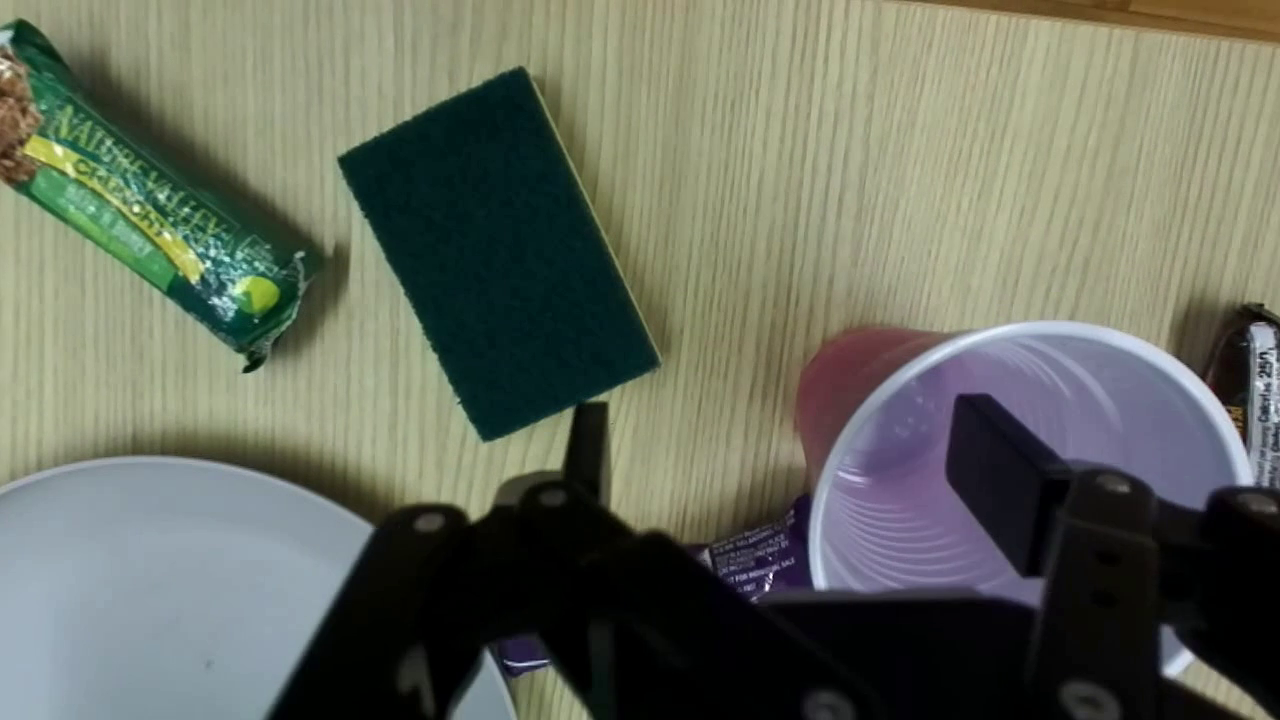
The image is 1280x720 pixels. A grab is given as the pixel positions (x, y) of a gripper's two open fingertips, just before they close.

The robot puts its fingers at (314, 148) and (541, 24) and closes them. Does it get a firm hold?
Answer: No

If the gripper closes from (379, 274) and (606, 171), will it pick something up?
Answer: Yes

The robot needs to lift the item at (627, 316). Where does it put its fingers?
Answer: [[398, 314], [625, 207]]

